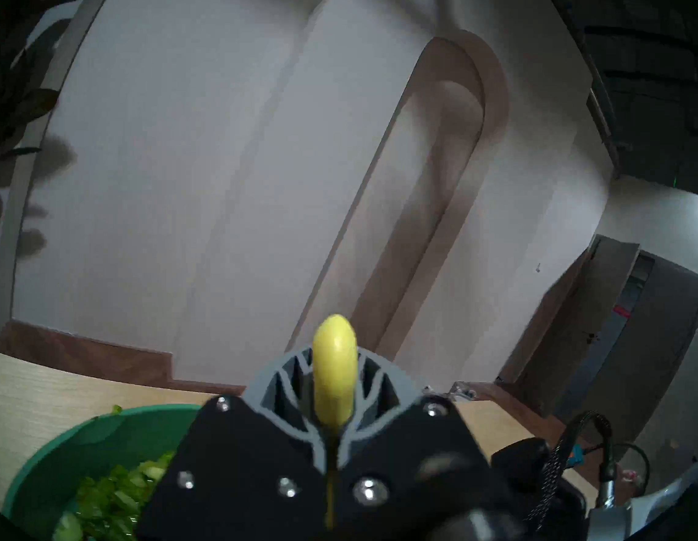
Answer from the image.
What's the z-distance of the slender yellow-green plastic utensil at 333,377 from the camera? I'd say 9 centimetres.
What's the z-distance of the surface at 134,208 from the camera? I'd say 112 centimetres.
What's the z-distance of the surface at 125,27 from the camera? I'd say 85 centimetres.
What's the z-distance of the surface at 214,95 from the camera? I'd say 111 centimetres.
